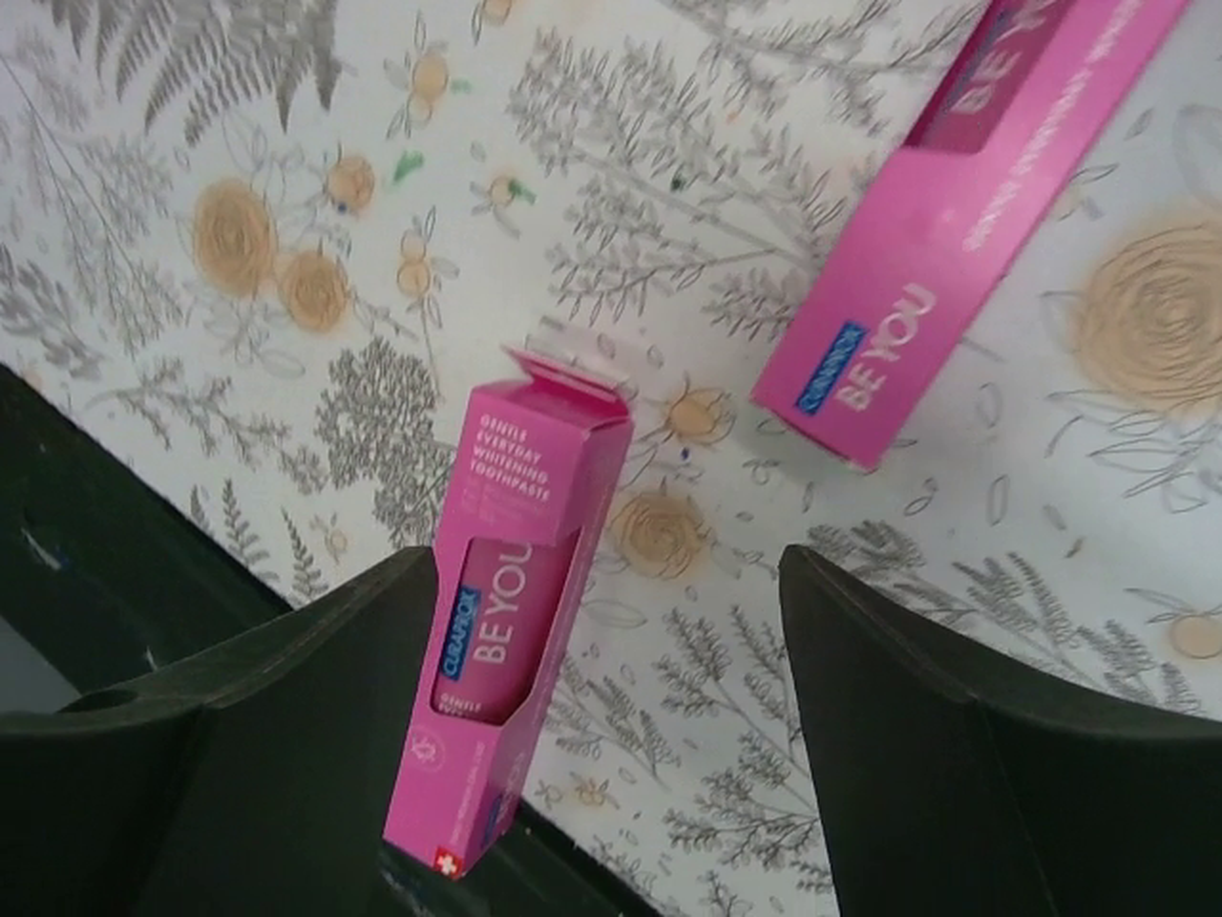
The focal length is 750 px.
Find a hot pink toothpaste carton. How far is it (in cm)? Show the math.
Pixel: (940, 228)
Opposite edges: (897, 151), (1027, 238)
Apparent span = √((1027 − 897)² + (238 − 151)²) = 156 px
Actual span ≈ 3.1 cm
Depth = focal length × actual span / apparent span = 750 × 3.1 / 156 = 14.9 cm
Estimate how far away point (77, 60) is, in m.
0.282
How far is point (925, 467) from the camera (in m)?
0.197
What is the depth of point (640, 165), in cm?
21.0
